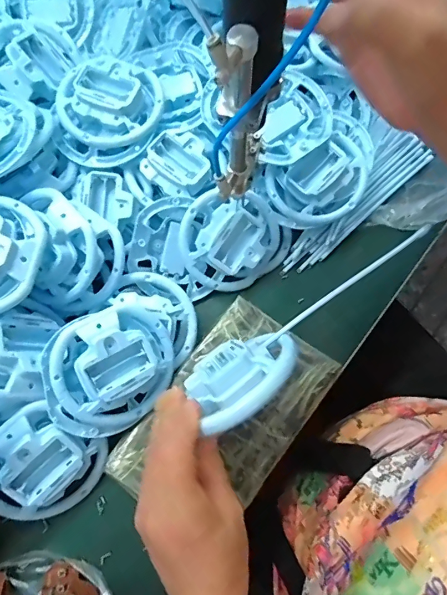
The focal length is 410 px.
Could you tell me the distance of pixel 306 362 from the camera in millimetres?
396

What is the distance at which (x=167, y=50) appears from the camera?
1.447 ft

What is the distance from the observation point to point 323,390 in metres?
0.389

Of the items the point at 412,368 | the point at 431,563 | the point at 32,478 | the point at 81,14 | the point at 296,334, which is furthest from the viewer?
the point at 412,368

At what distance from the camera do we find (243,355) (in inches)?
11.31

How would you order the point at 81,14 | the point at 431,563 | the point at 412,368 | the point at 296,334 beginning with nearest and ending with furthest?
the point at 431,563 → the point at 296,334 → the point at 81,14 → the point at 412,368

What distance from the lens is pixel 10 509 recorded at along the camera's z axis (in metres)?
0.344

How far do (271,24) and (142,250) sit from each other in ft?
0.761

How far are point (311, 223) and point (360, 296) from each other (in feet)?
0.308

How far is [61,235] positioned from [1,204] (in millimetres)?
58

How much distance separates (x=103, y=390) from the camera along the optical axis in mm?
339

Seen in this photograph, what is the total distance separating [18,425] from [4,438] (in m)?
0.014

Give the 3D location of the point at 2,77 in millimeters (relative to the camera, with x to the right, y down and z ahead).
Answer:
(-223, -222, 416)

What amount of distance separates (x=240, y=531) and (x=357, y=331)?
0.780 feet

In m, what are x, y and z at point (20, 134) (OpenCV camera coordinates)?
(-0.179, -0.143, 0.363)

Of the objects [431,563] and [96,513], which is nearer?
[431,563]

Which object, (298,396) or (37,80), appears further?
(37,80)

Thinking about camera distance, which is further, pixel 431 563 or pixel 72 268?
pixel 72 268

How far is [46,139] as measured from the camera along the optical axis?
1.325 feet

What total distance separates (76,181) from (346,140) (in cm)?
28.3

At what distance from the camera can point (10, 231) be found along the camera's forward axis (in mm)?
340

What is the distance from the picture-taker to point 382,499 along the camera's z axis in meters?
0.296

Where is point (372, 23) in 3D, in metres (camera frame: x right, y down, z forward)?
(0.075, -0.137, 0.206)
